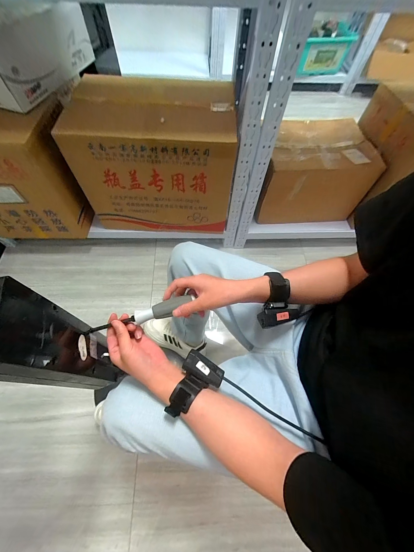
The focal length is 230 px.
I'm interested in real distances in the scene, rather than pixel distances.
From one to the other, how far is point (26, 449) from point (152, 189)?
1.069 m

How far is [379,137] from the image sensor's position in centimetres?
91.8

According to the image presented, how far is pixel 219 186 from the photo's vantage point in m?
0.910

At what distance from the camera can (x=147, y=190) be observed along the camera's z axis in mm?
944

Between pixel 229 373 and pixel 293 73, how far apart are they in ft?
2.417

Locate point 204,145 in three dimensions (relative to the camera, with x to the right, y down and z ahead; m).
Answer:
(-0.009, -0.417, 0.731)

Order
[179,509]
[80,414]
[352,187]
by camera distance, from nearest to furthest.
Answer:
[179,509] → [80,414] → [352,187]

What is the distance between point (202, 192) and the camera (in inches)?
37.23

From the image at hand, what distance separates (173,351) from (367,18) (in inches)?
84.37

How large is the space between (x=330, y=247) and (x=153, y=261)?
968 mm

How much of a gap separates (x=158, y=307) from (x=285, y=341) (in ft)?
0.802

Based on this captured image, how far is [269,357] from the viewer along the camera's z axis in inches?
17.64

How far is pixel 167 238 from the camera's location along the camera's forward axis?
119.8 cm

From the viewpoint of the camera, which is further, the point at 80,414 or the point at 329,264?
the point at 80,414

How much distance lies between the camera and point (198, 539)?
2.368ft

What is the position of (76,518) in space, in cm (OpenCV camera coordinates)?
(-42.2, 78.6, 74.2)

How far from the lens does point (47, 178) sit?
0.835m

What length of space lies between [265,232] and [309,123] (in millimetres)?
511

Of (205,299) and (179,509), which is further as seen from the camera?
(179,509)

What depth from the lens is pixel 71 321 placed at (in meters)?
0.361

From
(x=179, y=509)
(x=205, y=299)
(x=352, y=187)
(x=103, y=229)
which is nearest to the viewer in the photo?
(x=205, y=299)

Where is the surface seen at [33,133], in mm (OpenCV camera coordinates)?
(-553, -456, 732)
